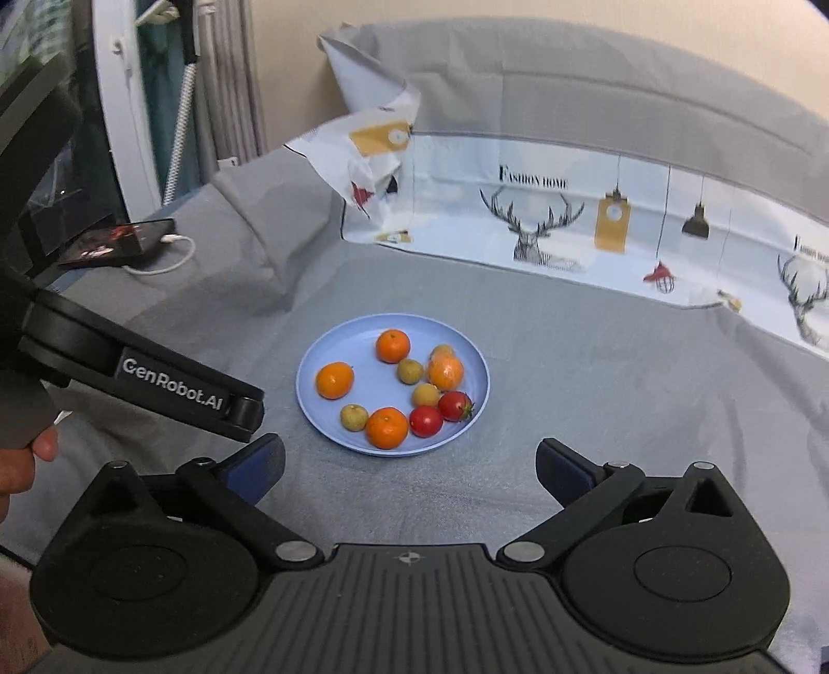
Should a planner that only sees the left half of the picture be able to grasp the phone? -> yes
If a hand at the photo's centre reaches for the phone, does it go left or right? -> left
